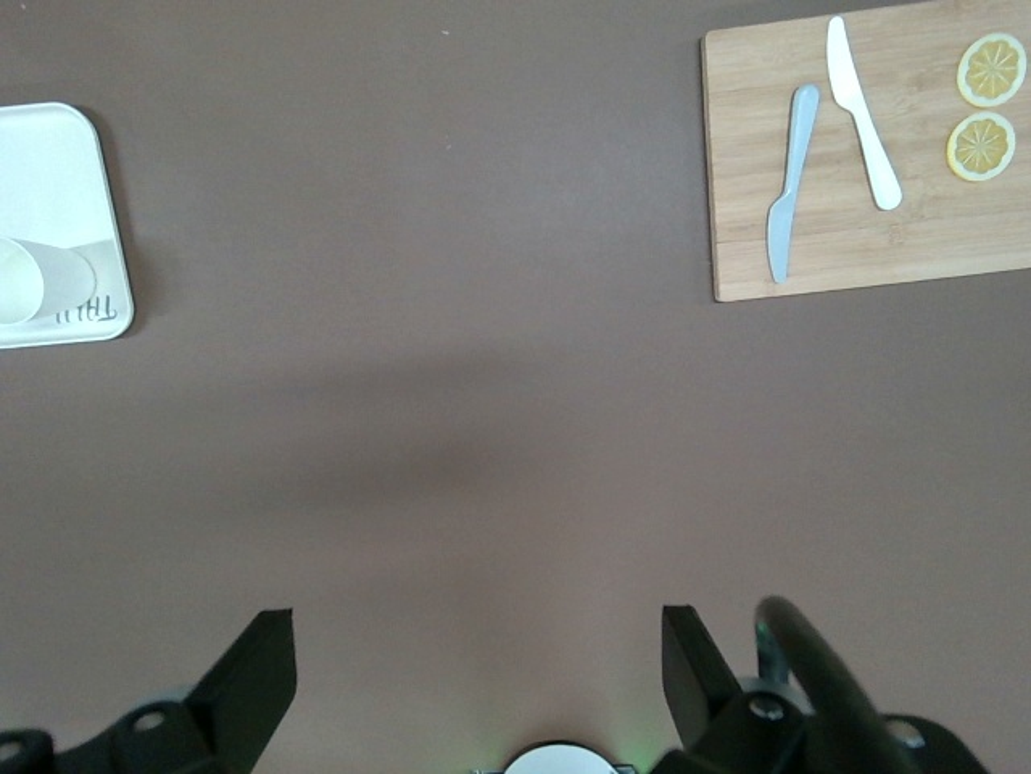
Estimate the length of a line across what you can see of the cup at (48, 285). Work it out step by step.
Actual span ≈ 6.2 cm
Endpoints: (48, 245), (48, 315)
Span in pixels = 315 - 245 = 70 px
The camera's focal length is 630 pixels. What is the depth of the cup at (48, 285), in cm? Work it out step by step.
Distance = focal length * actual span / span in pixels = 630 * 6.2 / 70 = 55.8 cm
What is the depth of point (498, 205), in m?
0.59
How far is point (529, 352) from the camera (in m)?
0.62
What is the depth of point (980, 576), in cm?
65.7
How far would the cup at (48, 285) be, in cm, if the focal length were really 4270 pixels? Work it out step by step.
Distance = focal length * actual span / span in pixels = 4270 * 6.2 / 70 = 378.2 cm
